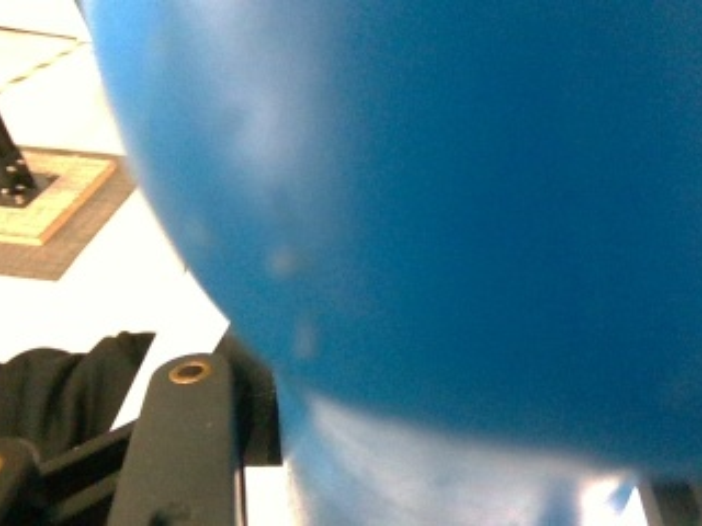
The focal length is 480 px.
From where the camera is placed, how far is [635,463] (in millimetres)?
63

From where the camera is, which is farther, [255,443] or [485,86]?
[255,443]

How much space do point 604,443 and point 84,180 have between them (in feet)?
5.94

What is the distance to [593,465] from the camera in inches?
2.54

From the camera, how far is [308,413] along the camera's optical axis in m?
0.08

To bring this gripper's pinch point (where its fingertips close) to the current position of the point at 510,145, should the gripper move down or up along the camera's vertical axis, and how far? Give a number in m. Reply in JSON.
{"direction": "up", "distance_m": 0.020}

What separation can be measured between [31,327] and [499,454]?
4.324ft

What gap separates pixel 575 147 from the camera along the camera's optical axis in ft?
0.14

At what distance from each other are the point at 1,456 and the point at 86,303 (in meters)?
1.29

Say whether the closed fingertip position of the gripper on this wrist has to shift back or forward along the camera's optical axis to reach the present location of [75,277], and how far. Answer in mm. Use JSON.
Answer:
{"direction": "forward", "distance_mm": 1159}

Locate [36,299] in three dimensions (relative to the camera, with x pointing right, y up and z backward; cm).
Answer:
(-77.4, -8.9, -120.3)

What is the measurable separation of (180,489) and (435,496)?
0.04 metres

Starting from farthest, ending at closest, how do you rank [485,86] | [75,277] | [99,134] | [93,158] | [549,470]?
[99,134], [93,158], [75,277], [549,470], [485,86]

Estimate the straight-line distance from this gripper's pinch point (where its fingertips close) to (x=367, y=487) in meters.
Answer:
0.04

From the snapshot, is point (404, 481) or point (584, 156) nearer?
point (584, 156)

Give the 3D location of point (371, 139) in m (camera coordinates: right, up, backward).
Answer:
(0.002, 0.012, -0.047)

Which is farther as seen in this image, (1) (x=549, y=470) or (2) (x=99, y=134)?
(2) (x=99, y=134)

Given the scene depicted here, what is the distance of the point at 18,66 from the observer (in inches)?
96.51

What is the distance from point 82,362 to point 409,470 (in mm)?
328

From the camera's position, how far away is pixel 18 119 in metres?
2.00

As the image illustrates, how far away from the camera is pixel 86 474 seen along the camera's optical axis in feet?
0.24

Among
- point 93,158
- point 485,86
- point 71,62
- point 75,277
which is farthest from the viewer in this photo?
point 71,62

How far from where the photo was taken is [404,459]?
7.2 cm

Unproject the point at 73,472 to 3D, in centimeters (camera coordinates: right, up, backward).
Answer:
(-4.0, -3.1, -7.1)

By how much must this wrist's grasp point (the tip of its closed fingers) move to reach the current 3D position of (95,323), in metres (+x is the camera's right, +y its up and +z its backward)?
(-0.618, -0.135, -1.041)

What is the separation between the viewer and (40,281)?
1251 millimetres

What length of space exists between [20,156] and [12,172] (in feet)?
0.17
